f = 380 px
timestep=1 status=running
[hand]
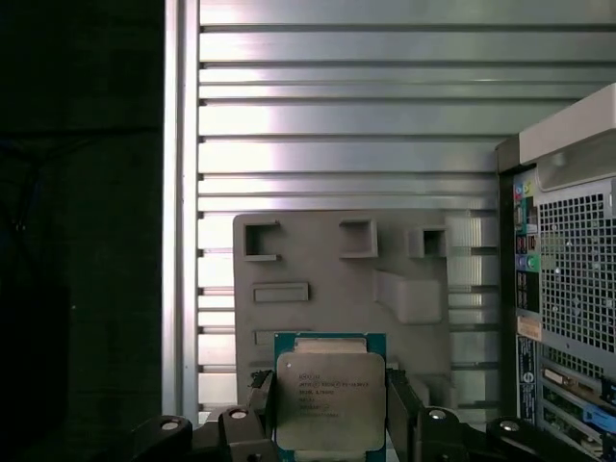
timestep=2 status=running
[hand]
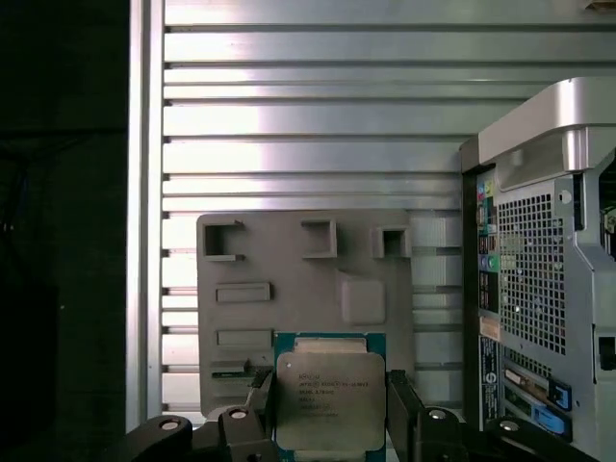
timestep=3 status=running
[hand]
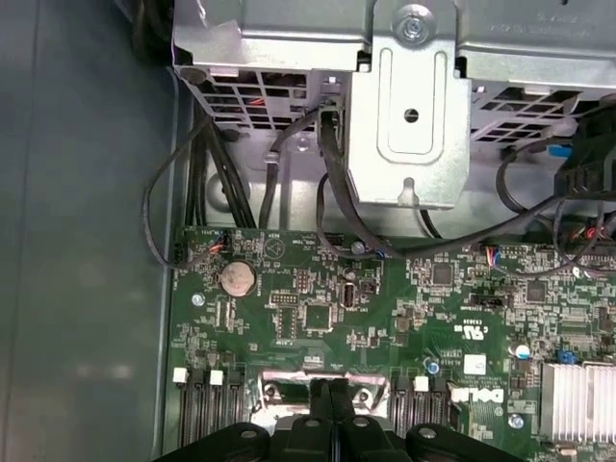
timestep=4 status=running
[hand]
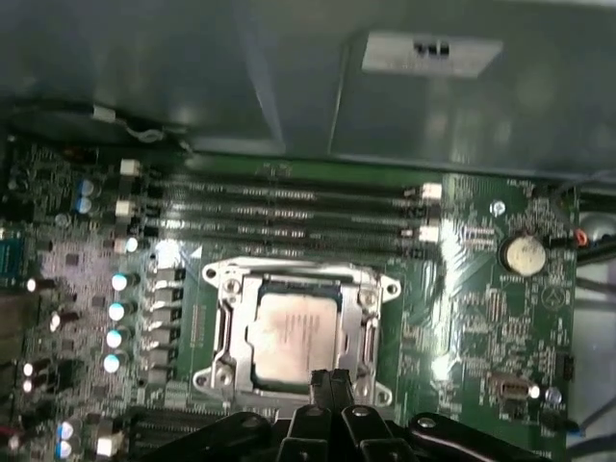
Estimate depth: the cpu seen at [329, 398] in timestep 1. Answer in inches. 5.8
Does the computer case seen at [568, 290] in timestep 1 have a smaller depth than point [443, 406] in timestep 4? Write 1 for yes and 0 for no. 0
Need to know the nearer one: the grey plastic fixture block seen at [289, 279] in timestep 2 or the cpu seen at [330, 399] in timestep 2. cpu
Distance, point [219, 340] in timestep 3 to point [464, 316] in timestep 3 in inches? 5.9
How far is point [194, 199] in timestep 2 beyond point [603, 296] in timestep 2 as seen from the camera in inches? 6.9
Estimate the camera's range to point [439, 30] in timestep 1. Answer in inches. 15.9
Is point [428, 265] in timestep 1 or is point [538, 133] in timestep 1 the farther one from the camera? point [428, 265] in timestep 1
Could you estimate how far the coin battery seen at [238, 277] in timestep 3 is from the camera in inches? 8.9
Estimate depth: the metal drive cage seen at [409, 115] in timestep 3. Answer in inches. 6.2
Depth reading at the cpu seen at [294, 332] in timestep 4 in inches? 7.5
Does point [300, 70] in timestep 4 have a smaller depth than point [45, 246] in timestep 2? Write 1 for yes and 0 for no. 1
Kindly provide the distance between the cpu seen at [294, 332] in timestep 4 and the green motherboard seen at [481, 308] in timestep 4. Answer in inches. 3.9
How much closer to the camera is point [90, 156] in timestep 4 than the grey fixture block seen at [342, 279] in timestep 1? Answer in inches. 7.2
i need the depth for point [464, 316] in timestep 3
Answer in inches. 9.1
